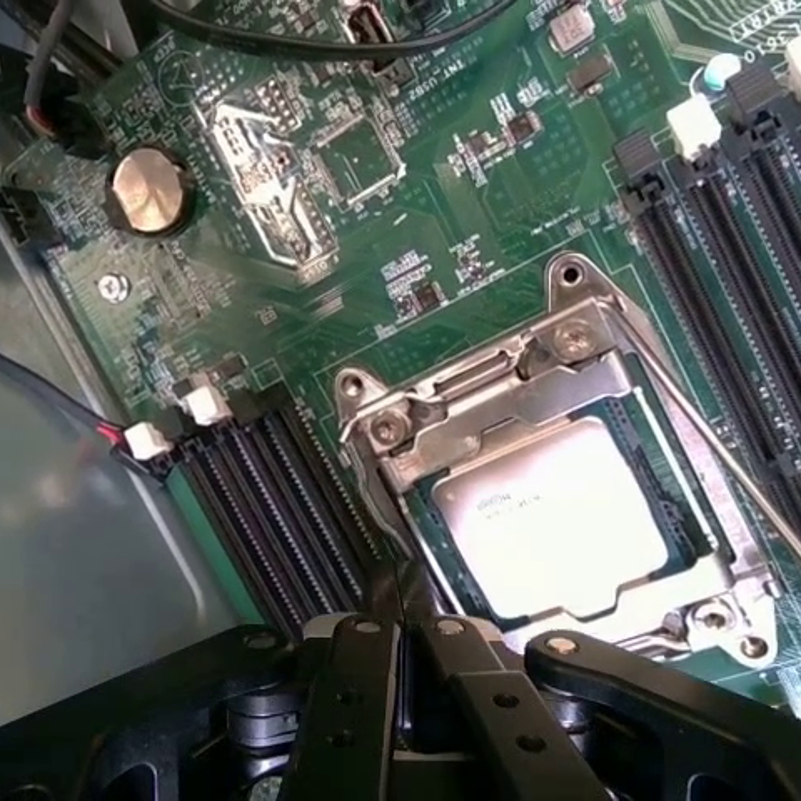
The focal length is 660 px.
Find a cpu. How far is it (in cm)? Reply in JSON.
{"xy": [564, 509], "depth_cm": 14.8}
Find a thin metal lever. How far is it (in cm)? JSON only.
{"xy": [730, 459], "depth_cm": 13.9}
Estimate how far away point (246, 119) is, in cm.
15.8
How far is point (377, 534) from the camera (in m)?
0.170
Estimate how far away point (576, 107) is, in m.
0.137
